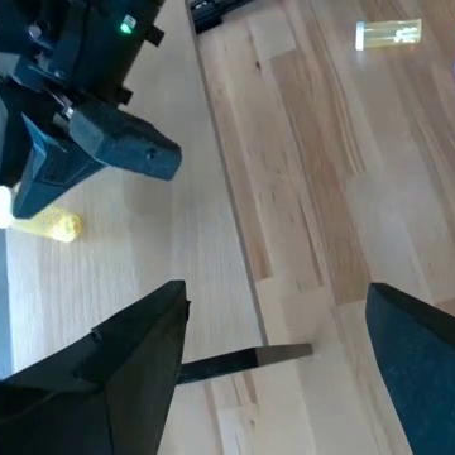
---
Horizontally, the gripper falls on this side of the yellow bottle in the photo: right
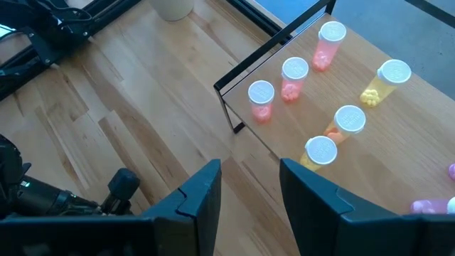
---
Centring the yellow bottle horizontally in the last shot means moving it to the left.
